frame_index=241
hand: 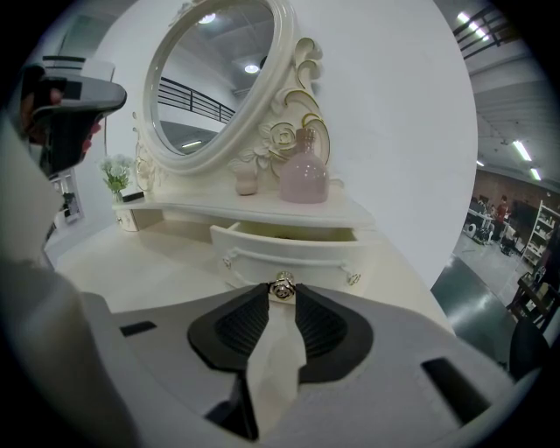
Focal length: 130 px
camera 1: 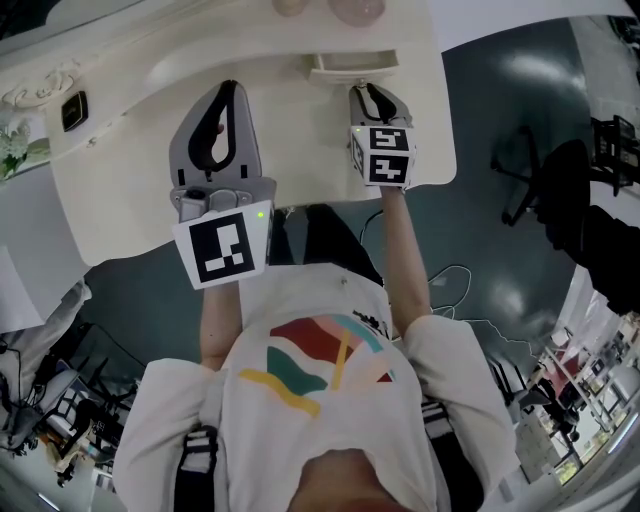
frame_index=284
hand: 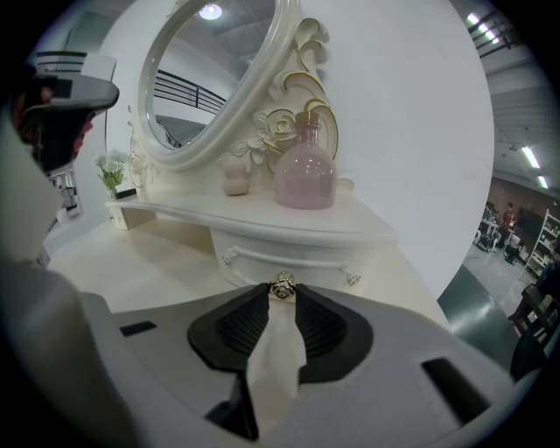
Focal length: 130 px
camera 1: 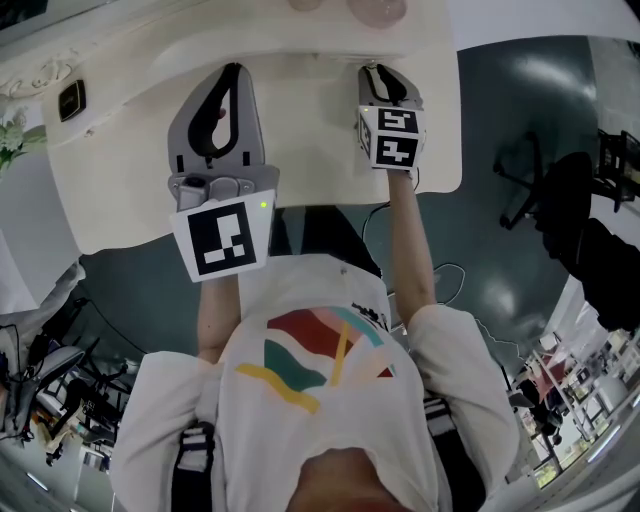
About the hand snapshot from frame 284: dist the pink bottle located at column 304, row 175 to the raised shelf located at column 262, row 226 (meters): 0.071
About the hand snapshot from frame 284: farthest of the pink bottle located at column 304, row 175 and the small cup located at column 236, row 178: small cup
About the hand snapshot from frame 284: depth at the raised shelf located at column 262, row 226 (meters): 0.099
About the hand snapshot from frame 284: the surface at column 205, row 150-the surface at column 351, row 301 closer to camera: surface at column 351, row 301
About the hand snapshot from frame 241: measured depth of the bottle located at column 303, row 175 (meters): 0.173
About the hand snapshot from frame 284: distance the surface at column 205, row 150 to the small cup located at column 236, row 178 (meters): 0.108
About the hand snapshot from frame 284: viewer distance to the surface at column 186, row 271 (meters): 0.160
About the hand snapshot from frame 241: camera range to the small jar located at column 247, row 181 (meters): 0.222
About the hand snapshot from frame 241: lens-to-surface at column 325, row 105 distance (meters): 0.210
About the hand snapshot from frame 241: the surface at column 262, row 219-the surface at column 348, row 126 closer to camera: surface at column 262, row 219
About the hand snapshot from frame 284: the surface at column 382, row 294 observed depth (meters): 0.129
